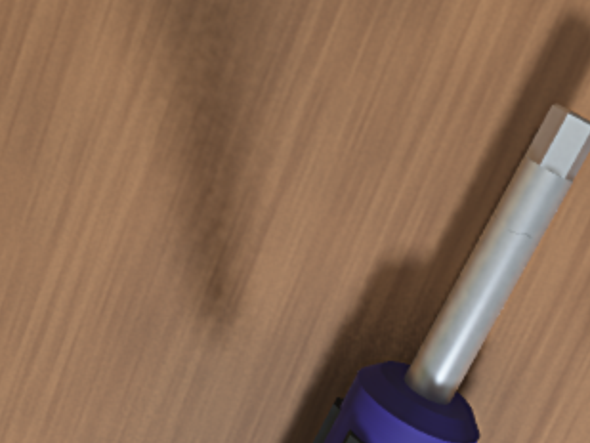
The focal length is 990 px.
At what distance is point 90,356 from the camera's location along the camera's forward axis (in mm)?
193

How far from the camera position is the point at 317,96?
0.178 meters

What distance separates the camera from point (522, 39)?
172 mm

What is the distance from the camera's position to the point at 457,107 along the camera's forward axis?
17.6 centimetres

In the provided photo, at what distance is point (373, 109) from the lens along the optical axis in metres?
0.178

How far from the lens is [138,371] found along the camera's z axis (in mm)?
193

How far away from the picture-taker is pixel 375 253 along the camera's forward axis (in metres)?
0.183

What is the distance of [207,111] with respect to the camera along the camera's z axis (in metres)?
0.181

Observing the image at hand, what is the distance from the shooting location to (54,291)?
0.628 feet
